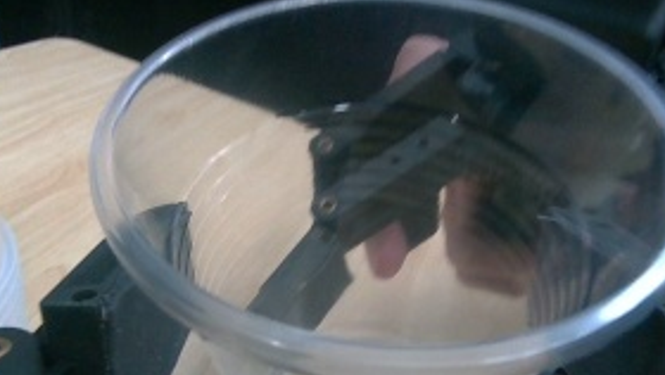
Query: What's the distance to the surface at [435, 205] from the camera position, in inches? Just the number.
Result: 5.3
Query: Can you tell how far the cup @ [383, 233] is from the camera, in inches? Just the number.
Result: 5.6
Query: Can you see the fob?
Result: No
